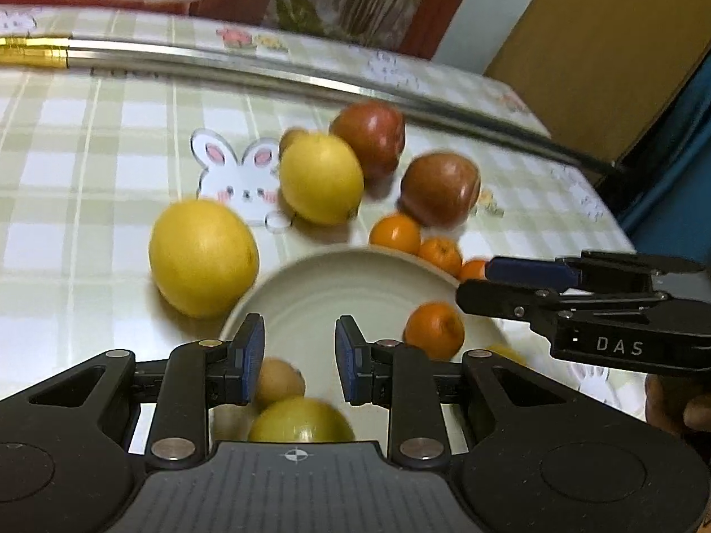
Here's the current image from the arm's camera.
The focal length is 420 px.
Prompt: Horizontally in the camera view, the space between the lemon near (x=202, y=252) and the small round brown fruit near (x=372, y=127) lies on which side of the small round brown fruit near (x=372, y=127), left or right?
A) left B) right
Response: A)

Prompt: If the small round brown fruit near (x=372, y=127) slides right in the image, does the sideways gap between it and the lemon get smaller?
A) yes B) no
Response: B)

